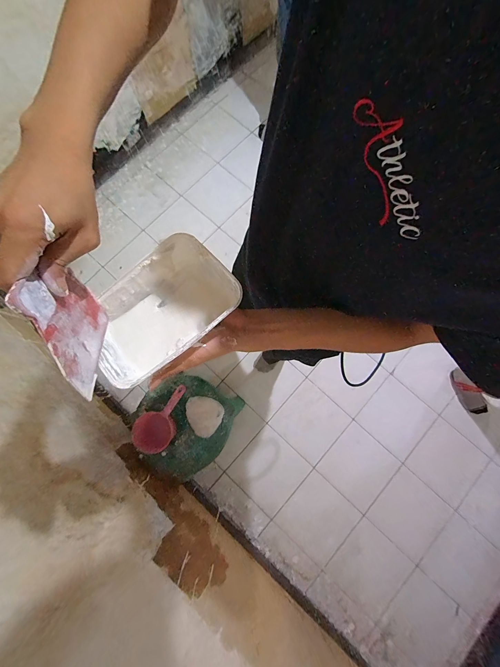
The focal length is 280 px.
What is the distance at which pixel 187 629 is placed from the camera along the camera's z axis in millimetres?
639

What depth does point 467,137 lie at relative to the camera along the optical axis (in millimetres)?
301

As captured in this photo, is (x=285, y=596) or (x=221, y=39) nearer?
(x=285, y=596)

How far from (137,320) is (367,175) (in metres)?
0.34

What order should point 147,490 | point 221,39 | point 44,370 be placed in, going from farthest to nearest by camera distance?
point 221,39
point 44,370
point 147,490

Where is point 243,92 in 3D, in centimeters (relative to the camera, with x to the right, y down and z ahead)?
(-4.0, -158.8, 181.2)

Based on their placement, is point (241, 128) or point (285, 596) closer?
point (285, 596)

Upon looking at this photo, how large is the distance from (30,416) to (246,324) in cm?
83.1

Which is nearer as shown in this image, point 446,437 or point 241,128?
point 446,437

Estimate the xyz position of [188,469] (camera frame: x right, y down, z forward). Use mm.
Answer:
(-241, 528, 1071)

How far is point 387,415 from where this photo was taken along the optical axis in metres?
1.55

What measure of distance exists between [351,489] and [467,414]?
757 mm

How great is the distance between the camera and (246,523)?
1.23m

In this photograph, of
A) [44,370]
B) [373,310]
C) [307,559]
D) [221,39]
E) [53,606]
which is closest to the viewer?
[373,310]

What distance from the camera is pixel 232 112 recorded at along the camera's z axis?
5.798ft

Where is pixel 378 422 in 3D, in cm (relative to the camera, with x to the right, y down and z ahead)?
(72.3, 49.8, 154.4)

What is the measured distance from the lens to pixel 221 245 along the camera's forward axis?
1.56m

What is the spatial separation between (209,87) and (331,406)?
207.1cm

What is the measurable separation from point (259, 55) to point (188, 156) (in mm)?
878

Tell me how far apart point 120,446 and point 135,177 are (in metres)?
1.51

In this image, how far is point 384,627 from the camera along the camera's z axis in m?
1.12

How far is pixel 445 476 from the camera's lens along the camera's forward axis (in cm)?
143.4

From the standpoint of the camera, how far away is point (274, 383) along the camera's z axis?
1.40 meters
